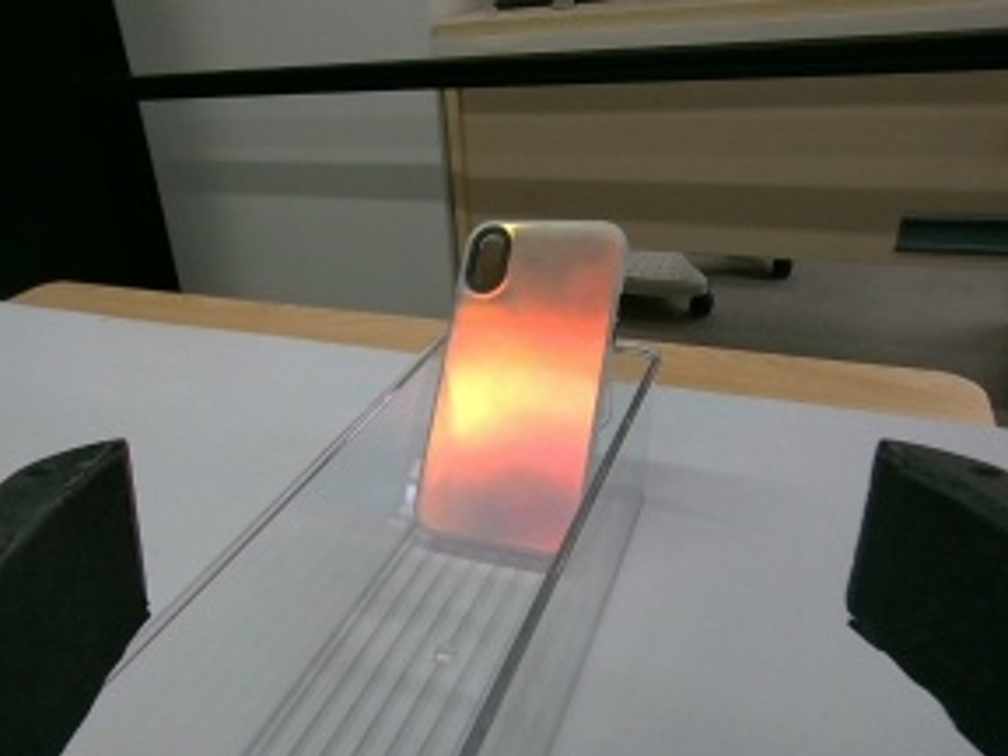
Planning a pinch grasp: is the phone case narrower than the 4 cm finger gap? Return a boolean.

False

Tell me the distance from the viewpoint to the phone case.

Somewhere near 32.4 cm.

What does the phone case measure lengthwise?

My estimate is 14.3 cm.

